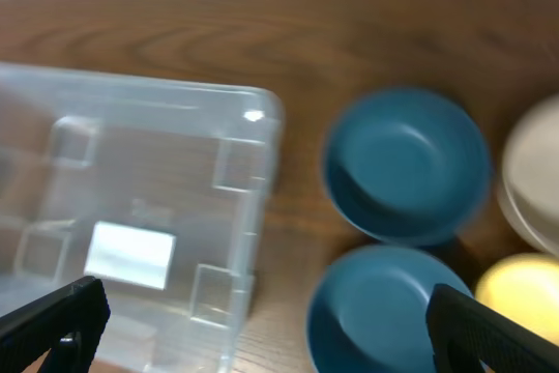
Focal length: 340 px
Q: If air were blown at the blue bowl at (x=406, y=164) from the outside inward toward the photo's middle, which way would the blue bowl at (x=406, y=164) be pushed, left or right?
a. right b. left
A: b
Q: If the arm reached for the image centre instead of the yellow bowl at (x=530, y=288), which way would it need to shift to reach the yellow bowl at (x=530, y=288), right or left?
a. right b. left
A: a
